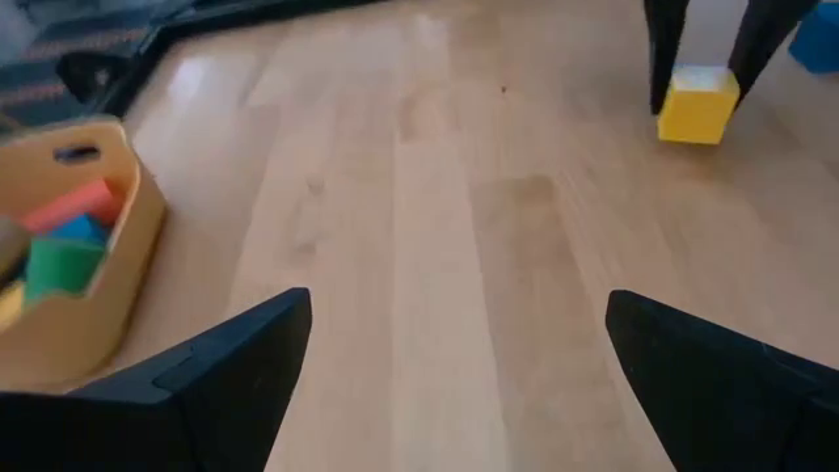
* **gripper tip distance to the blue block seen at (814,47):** 12.5in
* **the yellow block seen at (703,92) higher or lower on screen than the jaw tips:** higher
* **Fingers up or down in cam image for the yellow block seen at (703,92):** up
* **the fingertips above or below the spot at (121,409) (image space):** above
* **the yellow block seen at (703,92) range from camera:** 8.6in
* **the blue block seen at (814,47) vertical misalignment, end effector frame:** 3.1in up
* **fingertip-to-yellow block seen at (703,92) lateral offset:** 5.3in to the right
